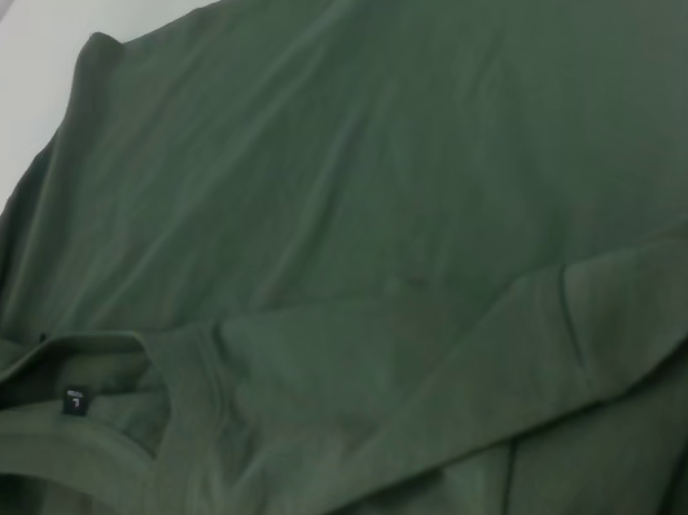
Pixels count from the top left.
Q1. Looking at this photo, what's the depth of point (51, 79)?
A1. roughly 738 mm

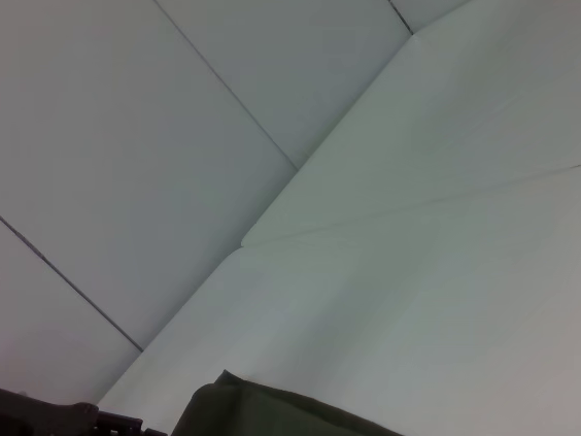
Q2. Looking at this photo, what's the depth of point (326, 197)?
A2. roughly 835 mm

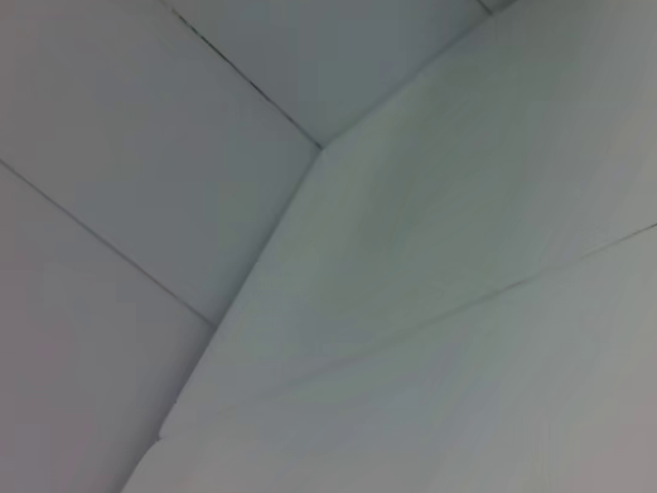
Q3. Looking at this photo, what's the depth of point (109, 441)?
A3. roughly 951 mm

